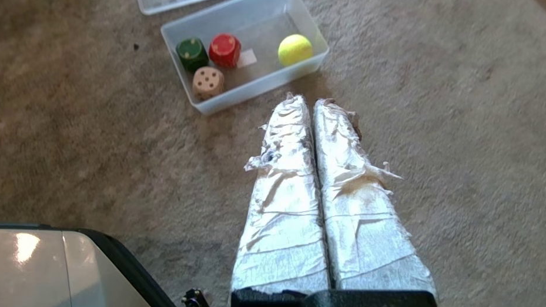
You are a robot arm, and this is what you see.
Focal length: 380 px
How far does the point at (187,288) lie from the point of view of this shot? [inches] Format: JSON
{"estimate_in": 25.4}
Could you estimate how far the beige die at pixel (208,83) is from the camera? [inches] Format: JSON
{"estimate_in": 26.9}
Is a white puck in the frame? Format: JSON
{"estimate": false}
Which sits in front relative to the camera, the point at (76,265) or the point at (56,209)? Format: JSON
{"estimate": "point at (76,265)"}
